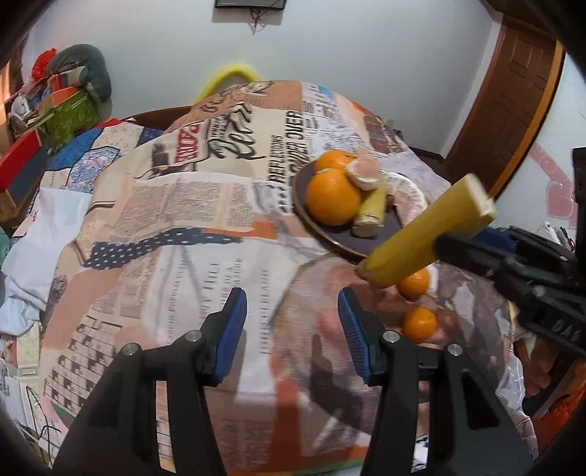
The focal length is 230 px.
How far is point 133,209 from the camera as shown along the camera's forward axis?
0.24 meters

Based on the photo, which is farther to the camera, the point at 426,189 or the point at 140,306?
the point at 426,189

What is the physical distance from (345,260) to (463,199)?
0.15 m

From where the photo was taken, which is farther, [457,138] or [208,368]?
[457,138]

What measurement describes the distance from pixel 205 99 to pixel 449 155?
91.58 inches

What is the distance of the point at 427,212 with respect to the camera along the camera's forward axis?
0.12 metres

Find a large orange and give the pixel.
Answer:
(332, 196)

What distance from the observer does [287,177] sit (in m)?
0.31

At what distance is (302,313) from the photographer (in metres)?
0.18

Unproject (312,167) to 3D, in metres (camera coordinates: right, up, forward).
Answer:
(0.026, 0.098, 0.312)

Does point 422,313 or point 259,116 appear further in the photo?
point 259,116

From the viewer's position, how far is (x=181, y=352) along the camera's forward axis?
0.212ft

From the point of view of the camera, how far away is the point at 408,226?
137mm

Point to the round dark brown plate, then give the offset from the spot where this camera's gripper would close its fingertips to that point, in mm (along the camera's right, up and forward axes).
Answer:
(322, 234), offset (30, 36, 103)

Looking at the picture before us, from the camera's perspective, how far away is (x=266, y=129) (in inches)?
17.91

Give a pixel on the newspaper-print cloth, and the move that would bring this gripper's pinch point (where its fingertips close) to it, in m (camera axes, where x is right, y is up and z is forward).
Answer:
(176, 220), offset (-0.126, 0.052, 0.087)

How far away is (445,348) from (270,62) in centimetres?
156.0

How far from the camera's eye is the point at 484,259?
0.284ft

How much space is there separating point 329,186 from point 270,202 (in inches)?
3.02

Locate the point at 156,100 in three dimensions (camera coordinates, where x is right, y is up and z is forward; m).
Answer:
(-0.902, 0.894, 1.079)
